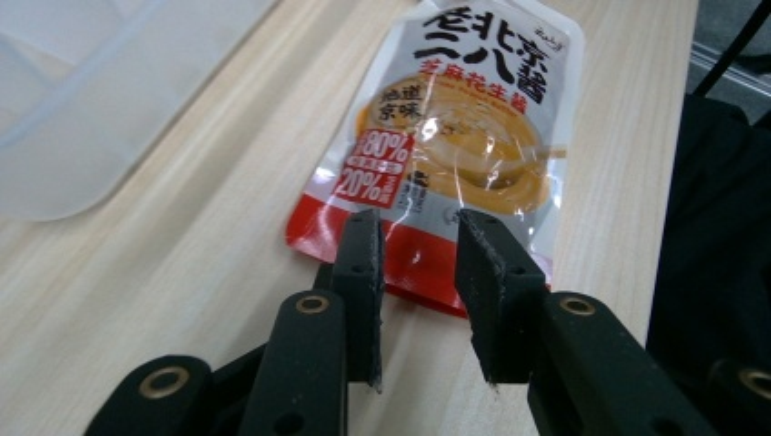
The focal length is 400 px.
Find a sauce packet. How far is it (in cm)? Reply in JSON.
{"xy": [451, 140], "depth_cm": 14.3}
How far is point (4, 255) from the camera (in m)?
0.129
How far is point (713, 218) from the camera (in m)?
0.248
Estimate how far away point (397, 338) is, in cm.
13.4
